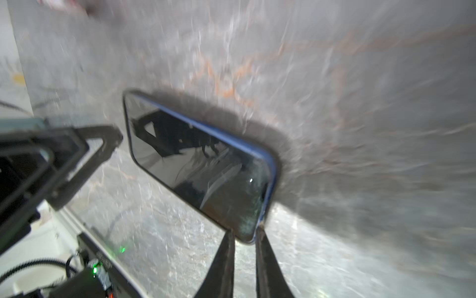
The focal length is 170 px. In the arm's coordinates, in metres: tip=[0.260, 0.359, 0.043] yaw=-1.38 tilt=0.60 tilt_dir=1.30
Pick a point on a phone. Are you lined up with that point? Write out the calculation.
Phone: at (219, 171)
Spot straight below the gripper: (262, 213)
Error right in the picture ~ -0.034 m
Error up in the picture ~ 0.023 m
Picture right, in the arm's axes = (cos(yaw), sin(yaw)) = (cos(-1.38), sin(-1.38)) = (0.190, -0.982)
Picture up, in the arm's axes = (-sin(yaw), cos(yaw)) = (0.982, 0.190)
Move = error right * picture right + error up * picture up = -0.034 * (0.190, -0.982) + 0.023 * (0.982, 0.190) = (0.016, 0.038) m
Goal = tip + move = (0.260, 0.359) + (0.016, 0.038) = (0.276, 0.397) m
Distance to move = sqrt(0.016**2 + 0.038**2) = 0.041 m
Lined up (within 0.02 m)? 0.041 >= 0.02, so no
